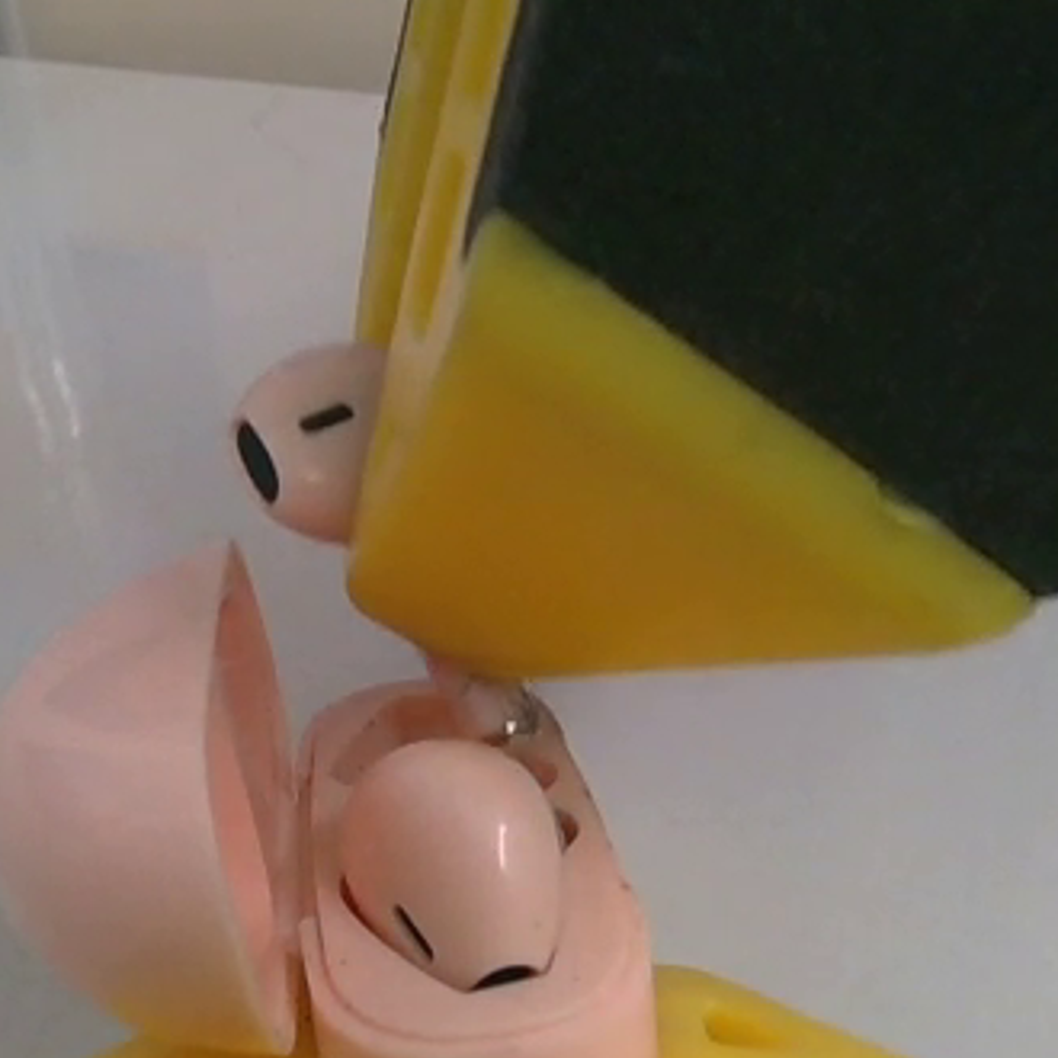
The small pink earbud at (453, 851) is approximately 0.013m in width.
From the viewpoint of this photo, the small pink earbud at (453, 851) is 0.070m away.
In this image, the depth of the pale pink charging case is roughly 0.064m.
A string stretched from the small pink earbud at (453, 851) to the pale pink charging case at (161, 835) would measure 0.016m.
